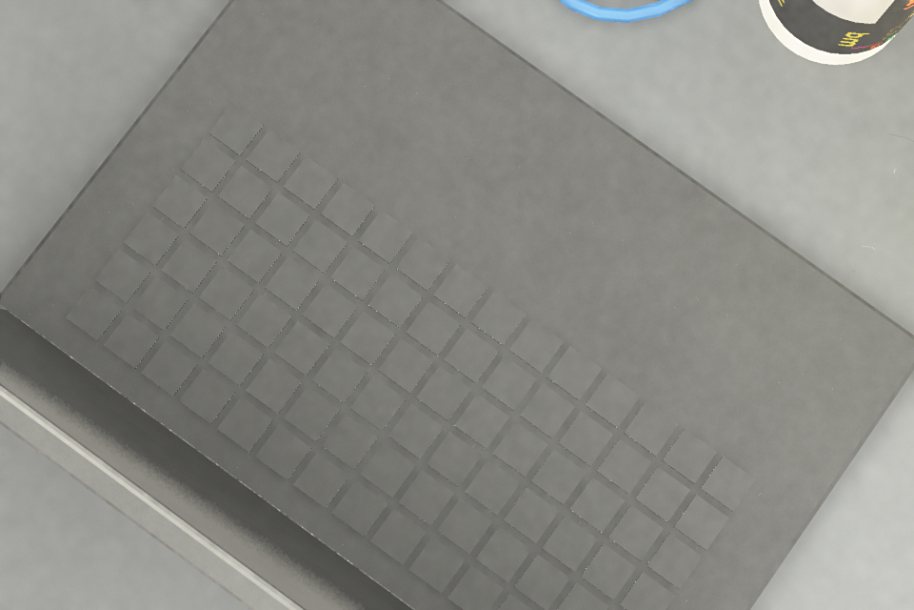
Query: is the spot at pixel x=209, y=369 closer than 100 cm to the camera
Options: No | Yes
Result: Yes
Query: Who is nearer to the camera, the spot at pixel x=188, y=509 or the laptop near x=431, y=335?
Options: the spot at pixel x=188, y=509 | the laptop near x=431, y=335
Result: the spot at pixel x=188, y=509
Query: I want to know how far the laptop near x=431, y=335 is from the spot at pixel x=627, y=522.
Options: 10.9 cm | 6.4 cm | 18.6 cm | 3.8 cm
Result: 10.9 cm
Query: Between the spot at pixel x=17, y=17 and the spot at pixel x=188, y=509, what's the distance?
Options: 46.2 cm | 29.1 cm
Result: 29.1 cm
Query: From the camera, how far is the spot at pixel x=17, y=17?
Options: 48.5 cm | 77.2 cm
Result: 77.2 cm
